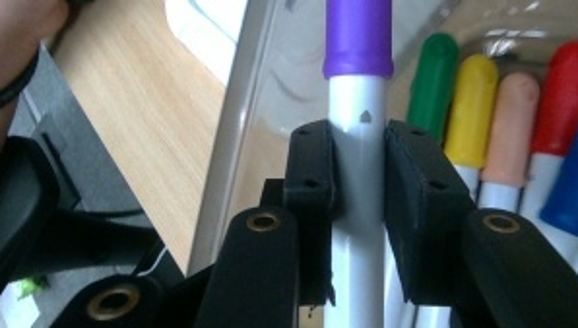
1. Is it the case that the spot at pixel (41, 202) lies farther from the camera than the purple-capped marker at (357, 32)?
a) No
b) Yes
b)
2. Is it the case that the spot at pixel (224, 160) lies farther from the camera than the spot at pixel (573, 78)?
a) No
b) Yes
a)
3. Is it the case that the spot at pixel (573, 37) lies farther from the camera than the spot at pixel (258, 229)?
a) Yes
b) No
a)
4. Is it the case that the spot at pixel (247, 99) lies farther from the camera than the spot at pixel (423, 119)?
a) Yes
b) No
b)
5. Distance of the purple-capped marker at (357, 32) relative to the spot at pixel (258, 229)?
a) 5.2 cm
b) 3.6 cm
a)
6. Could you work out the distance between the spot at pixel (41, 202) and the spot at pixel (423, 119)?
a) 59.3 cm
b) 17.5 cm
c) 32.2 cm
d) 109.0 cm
c)
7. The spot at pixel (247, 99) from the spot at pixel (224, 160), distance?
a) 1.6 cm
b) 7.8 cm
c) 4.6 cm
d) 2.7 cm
a)
